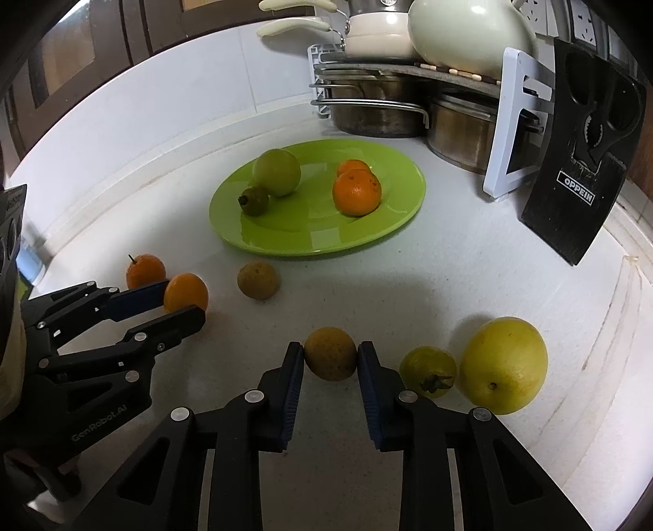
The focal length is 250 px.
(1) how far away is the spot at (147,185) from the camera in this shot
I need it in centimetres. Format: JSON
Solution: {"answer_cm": 37.2}
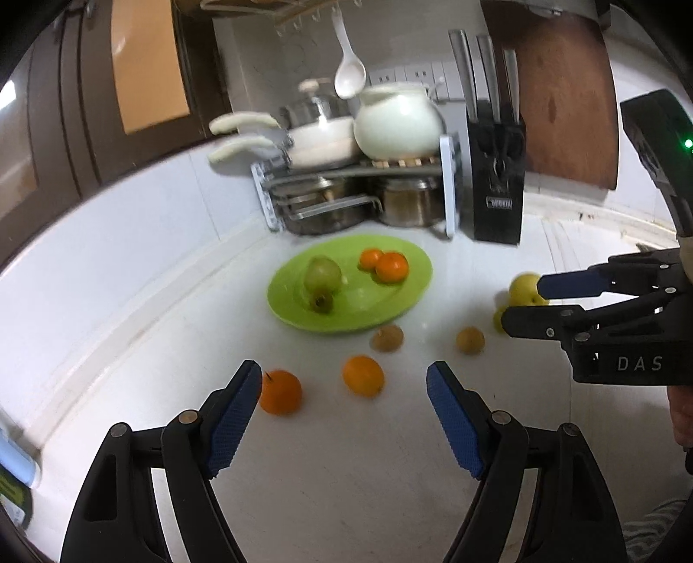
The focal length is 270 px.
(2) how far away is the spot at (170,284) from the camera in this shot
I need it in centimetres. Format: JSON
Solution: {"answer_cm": 40.7}
